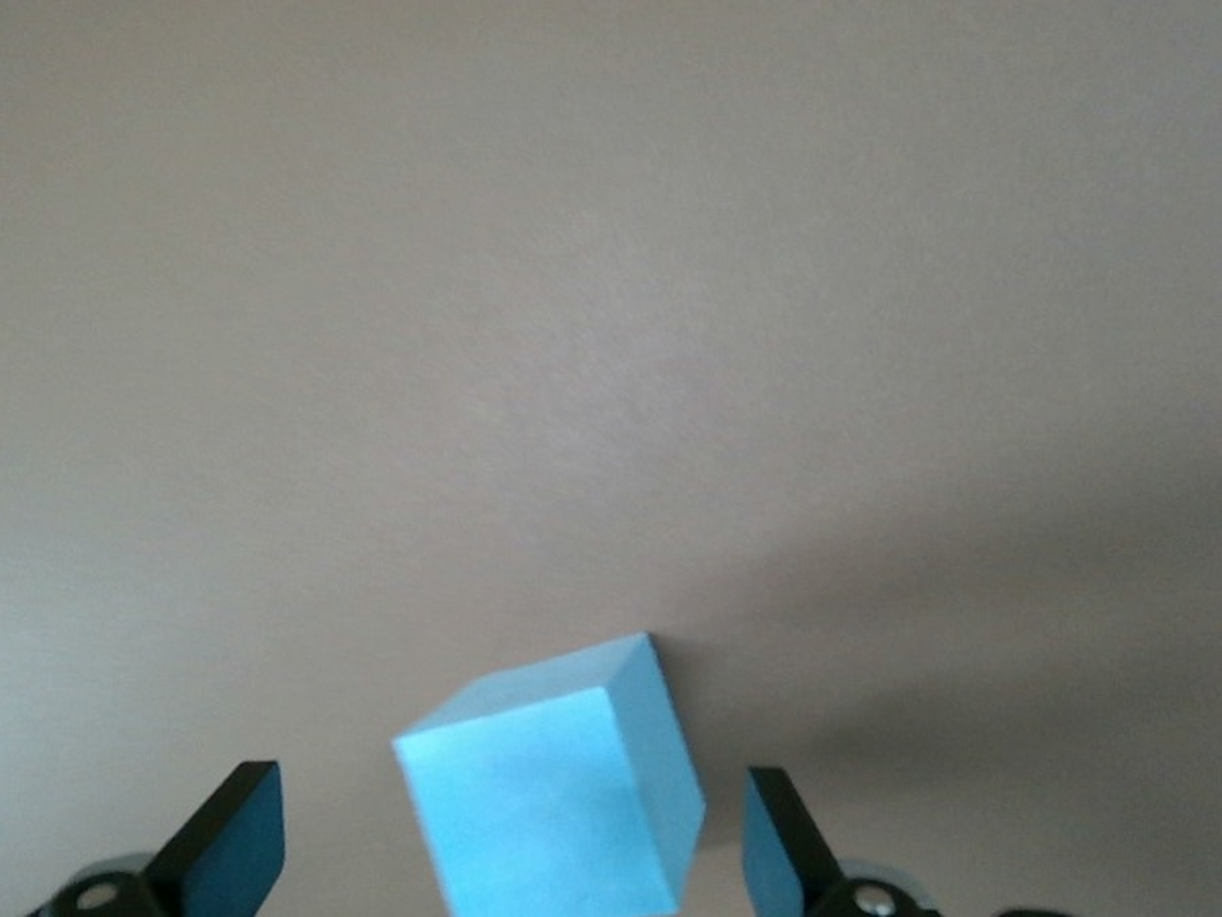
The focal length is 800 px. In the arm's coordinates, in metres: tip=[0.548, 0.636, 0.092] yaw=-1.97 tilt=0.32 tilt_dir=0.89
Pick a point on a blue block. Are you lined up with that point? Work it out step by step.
Blue block: at (555, 793)
Spot straight below the gripper: (565, 734)
Offset right in the image ≈ -0.002 m
Offset up in the image ≈ -0.015 m
Image right, in the arm's axes = (cos(yaw), sin(yaw)) = (cos(-1.97), sin(-1.97)) = (-0.389, -0.921)
Image up, in the arm's axes = (-sin(yaw), cos(yaw)) = (0.921, -0.389)
Move = offset right × image right + offset up × image up = -0.002 × (-0.389, -0.921) + (-0.015) × (0.921, -0.389) = (-0.013, 0.008) m
Goal = tip + move = (0.548, 0.636) + (-0.013, 0.008) = (0.535, 0.644) m
Length of the move = √((-0.013)² + 0.008²) = 0.015 m
Lined up (within 0.02 m)? 0.015 < 0.02, so yes
